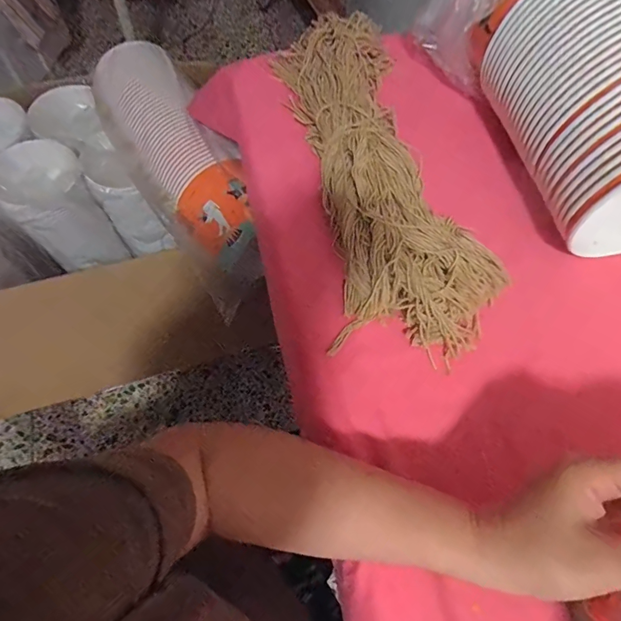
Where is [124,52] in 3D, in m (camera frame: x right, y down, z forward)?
(-0.316, -0.437, 0.695)

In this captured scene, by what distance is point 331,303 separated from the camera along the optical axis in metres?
0.37

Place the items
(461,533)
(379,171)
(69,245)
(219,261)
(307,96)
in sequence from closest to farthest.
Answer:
(461,533), (379,171), (307,96), (219,261), (69,245)

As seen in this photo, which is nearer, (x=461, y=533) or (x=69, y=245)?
(x=461, y=533)

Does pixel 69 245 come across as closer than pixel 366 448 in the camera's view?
No

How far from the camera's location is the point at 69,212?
81.7cm

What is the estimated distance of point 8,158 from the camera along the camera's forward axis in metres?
0.73

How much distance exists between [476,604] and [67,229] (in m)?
0.91

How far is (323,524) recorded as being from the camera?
0.28 metres

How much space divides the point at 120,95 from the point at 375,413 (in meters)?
0.71

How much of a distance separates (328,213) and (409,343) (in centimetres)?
14.6

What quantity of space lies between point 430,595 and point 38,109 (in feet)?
3.46

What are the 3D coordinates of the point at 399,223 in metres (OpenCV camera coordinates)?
(0.081, -0.078, 0.370)

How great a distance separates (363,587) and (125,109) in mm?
810

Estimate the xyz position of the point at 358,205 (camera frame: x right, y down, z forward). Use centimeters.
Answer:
(4.5, -9.8, 38.4)

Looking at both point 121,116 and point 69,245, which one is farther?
point 69,245

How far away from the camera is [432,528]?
9.72 inches

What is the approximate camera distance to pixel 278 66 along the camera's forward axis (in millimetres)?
490

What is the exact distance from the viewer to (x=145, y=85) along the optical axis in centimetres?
75.7

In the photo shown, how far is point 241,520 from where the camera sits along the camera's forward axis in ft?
0.92

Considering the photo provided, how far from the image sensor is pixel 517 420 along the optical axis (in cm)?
34.3

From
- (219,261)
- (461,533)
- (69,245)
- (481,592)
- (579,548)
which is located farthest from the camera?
(69,245)

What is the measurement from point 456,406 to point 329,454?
0.12 metres
